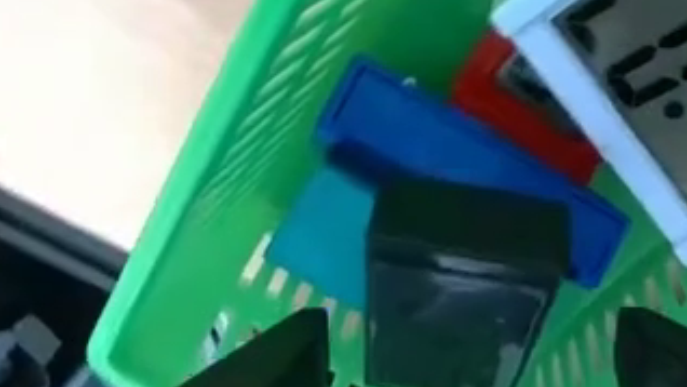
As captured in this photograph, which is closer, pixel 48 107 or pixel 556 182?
pixel 556 182

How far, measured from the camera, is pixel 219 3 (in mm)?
162

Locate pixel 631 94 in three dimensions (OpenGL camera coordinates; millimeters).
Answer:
(49, 17, -114)

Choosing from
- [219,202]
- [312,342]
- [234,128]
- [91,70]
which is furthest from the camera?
[91,70]

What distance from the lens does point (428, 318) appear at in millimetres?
141

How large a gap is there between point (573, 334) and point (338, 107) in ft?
0.330

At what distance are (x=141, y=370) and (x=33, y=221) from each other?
8.7 centimetres

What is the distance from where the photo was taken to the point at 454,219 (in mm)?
127

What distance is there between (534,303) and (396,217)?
0.031 metres

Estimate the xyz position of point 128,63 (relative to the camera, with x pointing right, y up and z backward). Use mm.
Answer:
(-52, 32, -178)

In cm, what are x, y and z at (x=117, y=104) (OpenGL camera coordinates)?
(-5.7, 2.3, -18.6)

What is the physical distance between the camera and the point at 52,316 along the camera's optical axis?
244mm

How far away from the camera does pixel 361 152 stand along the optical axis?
0.448ft

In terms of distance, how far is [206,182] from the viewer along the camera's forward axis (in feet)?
0.407

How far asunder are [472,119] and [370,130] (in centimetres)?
2.0

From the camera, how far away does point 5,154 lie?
20.6cm

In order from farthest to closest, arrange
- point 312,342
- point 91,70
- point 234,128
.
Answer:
point 91,70 > point 234,128 > point 312,342

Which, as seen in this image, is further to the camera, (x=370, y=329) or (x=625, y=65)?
(x=370, y=329)

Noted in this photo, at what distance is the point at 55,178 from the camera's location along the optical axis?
0.678ft

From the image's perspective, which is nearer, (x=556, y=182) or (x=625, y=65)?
(x=625, y=65)

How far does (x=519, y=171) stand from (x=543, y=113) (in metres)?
0.015

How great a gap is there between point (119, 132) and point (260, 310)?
0.201ft

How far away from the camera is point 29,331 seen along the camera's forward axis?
252mm
